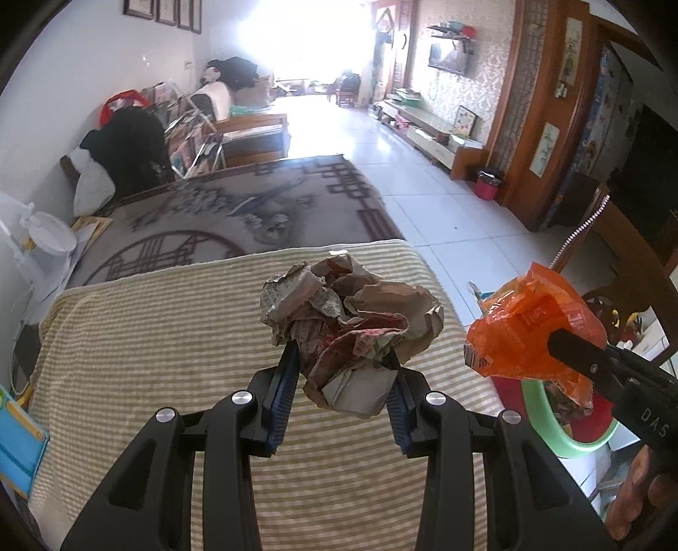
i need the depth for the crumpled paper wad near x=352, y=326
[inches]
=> It's 3.9 in away.
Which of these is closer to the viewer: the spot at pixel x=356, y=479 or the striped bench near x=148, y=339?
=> That would be the spot at pixel x=356, y=479.
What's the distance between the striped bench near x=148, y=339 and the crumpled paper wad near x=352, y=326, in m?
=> They're about 0.322 m apart.
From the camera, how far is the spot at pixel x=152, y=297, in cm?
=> Around 32.2 cm.
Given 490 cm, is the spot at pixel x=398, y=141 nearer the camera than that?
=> yes
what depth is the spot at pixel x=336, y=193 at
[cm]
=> Approximately 50.9 cm.
